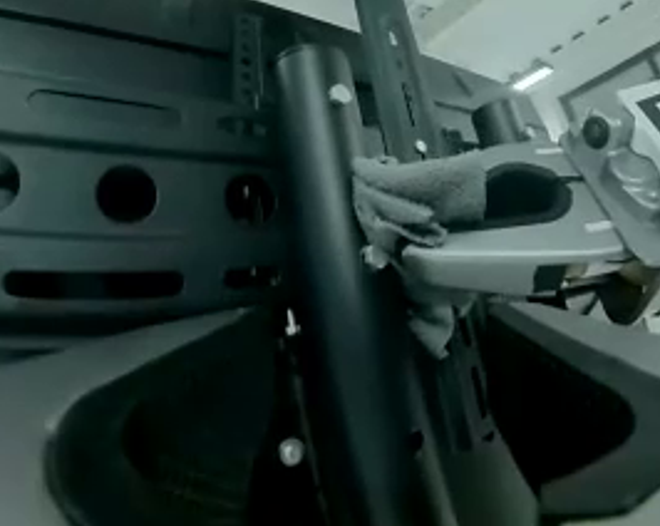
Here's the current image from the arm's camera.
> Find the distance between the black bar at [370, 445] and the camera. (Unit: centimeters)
I'd estimate 18.5 cm.
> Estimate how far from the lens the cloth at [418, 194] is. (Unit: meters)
Its depth is about 0.161 m.
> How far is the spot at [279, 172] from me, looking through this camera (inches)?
The depth is 8.9 in.
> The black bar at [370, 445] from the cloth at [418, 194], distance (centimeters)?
Looks like 12.1 cm.
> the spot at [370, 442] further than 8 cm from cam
yes
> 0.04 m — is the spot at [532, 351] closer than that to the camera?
no
